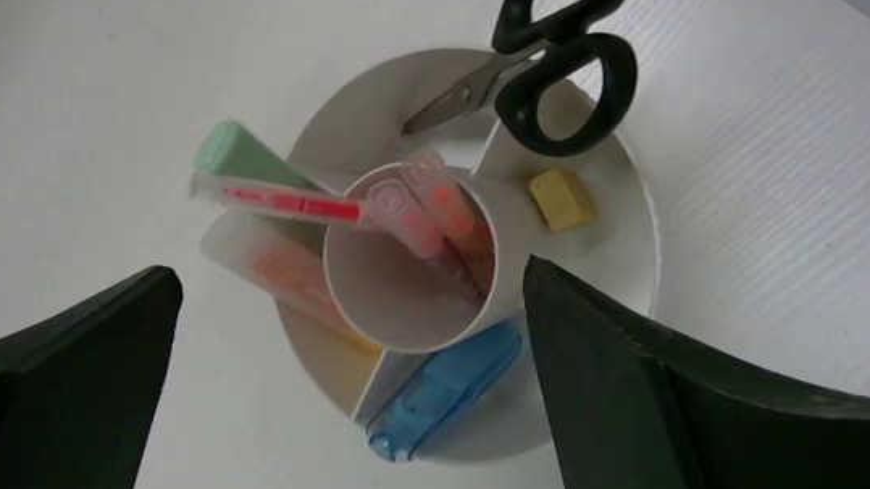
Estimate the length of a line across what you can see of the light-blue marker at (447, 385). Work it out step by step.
Real size ≈ 2.2 cm
Edge pixels: (425, 363), (469, 407)
Size in pixels = √((469 - 425)² + (407 - 363)²) = 62 px
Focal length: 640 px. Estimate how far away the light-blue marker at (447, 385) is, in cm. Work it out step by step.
Depth = focal length × real size / size in pixels = 640 × 2.2 / 62 = 22.7 cm
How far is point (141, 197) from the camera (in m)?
0.427
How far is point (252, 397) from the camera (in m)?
0.381
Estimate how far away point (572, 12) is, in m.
0.172
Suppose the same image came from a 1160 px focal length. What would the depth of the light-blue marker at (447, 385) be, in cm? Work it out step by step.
Depth = focal length × real size / size in pixels = 1160 × 2.2 / 62 = 41.2 cm
